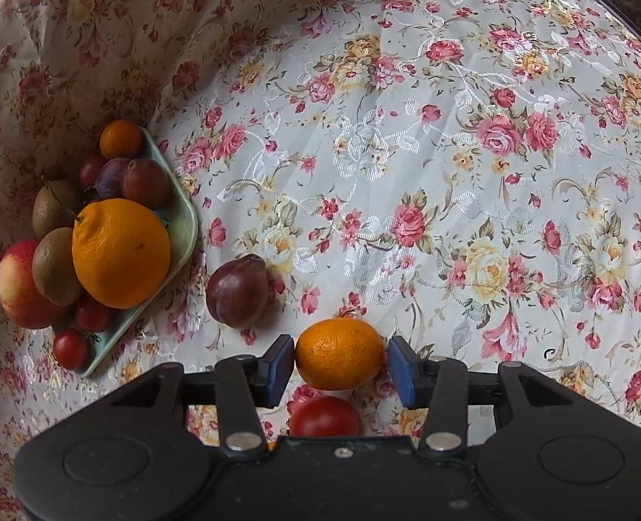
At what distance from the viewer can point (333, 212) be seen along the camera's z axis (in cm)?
19.6

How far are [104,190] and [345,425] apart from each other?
227 millimetres

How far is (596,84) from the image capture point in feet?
0.527

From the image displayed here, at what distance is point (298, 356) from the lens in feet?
0.443

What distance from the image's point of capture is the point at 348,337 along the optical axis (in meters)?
0.132

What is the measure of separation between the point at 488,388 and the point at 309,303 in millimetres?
121

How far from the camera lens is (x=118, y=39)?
0.584 ft

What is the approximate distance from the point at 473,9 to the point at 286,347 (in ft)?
0.916

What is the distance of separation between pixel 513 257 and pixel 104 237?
0.743ft

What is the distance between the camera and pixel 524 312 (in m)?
0.159

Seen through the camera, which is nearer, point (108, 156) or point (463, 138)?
point (463, 138)

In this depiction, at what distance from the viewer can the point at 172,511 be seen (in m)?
0.037

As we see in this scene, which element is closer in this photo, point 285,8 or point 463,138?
point 463,138

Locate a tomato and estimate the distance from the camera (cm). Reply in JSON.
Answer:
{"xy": [325, 415], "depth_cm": 15.3}

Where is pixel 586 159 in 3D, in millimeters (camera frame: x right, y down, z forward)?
(166, -64, 159)

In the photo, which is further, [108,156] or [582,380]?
[108,156]

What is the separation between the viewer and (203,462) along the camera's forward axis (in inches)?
1.92

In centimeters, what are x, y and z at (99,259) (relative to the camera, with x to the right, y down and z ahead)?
(-12.4, 0.0, 16.1)
